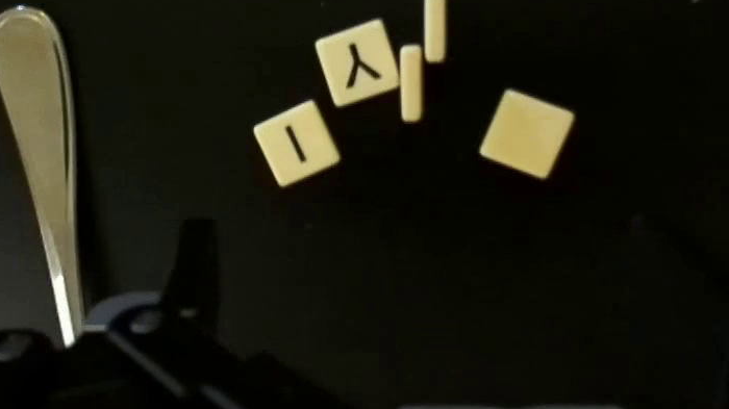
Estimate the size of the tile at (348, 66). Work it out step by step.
Physical span ≈ 1.9 cm
Edges: (324, 75), (392, 51)
Span in pixels = √((392 − 324)² + (75 − 51)²) = 72 px
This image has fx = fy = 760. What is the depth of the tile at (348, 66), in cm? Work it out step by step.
Depth = focal length × physical span / span in pixels = 760 × 1.9 / 72 = 20.1 cm
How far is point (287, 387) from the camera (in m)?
0.09
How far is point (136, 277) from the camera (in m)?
0.23
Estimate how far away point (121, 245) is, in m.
0.23
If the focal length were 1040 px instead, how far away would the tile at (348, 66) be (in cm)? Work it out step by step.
Depth = focal length × physical span / span in pixels = 1040 × 1.9 / 72 = 27.4 cm
